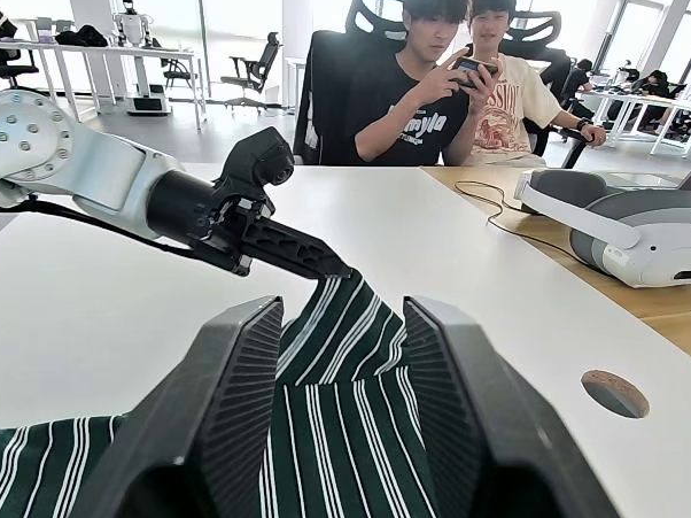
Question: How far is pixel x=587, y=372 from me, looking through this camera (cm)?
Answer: Its depth is about 30.4 cm.

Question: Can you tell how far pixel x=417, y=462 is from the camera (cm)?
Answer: 21.4 cm, roughly.

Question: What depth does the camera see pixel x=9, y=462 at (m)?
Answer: 0.193 m from the camera.

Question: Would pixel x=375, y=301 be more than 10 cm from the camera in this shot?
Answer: yes

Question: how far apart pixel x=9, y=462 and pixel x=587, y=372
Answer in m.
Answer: Close to 0.429 m.

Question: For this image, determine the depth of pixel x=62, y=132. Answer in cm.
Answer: It's 22.6 cm away.

